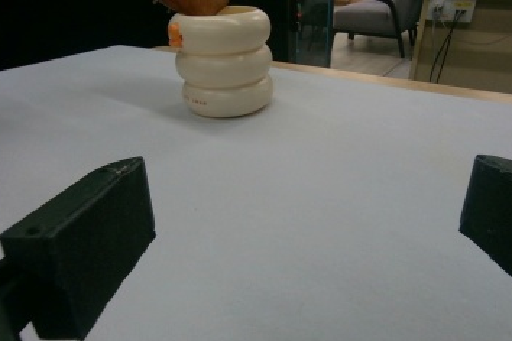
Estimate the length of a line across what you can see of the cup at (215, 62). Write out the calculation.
Actual span ~ 9.6 cm
Edges: (177, 68), (270, 55)
Span in the image = sqrt((270 - 177)**2 + (68 - 55)**2) = 94 px
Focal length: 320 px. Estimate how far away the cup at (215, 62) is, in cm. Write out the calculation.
Distance = focal length * actual span / span in the image = 320 * 9.6 / 94 = 32.7 cm
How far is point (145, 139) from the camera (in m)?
0.305
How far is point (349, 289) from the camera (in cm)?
16.1
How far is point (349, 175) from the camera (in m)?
0.245
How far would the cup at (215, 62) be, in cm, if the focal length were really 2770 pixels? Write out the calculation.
Distance = focal length * actual span / span in the image = 2770 * 9.6 / 94 = 282.9 cm
